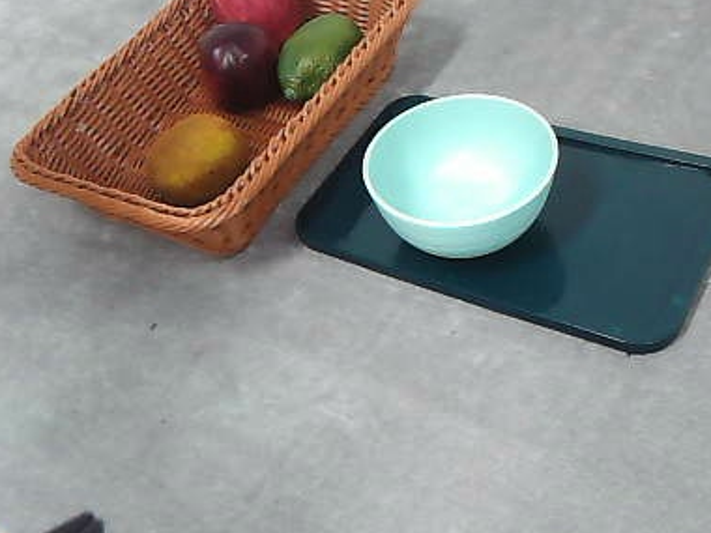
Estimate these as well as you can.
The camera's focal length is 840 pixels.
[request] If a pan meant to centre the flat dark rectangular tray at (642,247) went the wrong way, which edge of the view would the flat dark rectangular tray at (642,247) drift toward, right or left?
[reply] Right.
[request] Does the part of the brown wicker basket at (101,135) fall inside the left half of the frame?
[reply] Yes.
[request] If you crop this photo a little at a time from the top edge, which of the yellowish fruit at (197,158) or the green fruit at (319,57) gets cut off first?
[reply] The green fruit.
